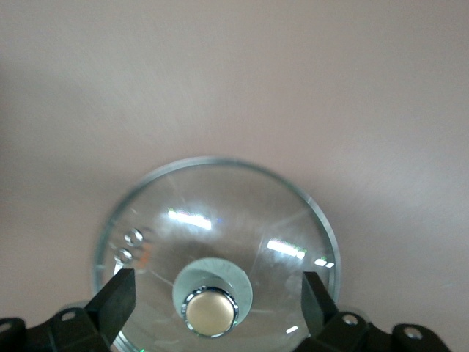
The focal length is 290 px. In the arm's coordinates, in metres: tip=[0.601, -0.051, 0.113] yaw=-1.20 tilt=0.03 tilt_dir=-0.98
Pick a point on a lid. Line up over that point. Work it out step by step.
Lid: at (220, 213)
Going straight down, the gripper lands at: (223, 233)
Error right in the picture ≈ -0.002 m
Error up in the picture ≈ 0.020 m
Picture right, in the arm's axes = (cos(yaw), sin(yaw)) = (cos(-1.20), sin(-1.20)) = (0.362, -0.932)
Picture up, in the arm's axes = (-sin(yaw), cos(yaw)) = (0.932, 0.362)
Move = error right × picture right + error up × picture up = -0.002 × (0.362, -0.932) + 0.020 × (0.932, 0.362) = (0.018, 0.009) m
Goal = tip + move = (0.601, -0.051) + (0.018, 0.009) = (0.619, -0.042) m
Length of the move = √(0.018² + 0.009²) = 0.02012 m
Lined up before the move (within 0.02 m)? 0.02012 ≥ 0.02, so no
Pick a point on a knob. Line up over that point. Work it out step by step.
Knob: at (210, 312)
Going straight down, the gripper lands at: (223, 233)
Error right in the picture ≈ -0.010 m
Error up in the picture ≈ -0.047 m
Picture right, in the arm's axes = (cos(yaw), sin(yaw)) = (cos(-1.20), sin(-1.20)) = (0.362, -0.932)
Picture up, in the arm's axes = (-sin(yaw), cos(yaw)) = (0.932, 0.362)
Move = error right × picture right + error up × picture up = -0.010 × (0.362, -0.932) + (-0.047) × (0.932, 0.362) = (-0.047, -0.008) m
Goal = tip + move = (0.601, -0.051) + (-0.047, -0.008) = (0.554, -0.059) m
Length of the move = √((-0.047)² + (-0.008)²) = 0.048 m
Lined up before the move (within 0.02 m)? 0.048 ≥ 0.02, so no
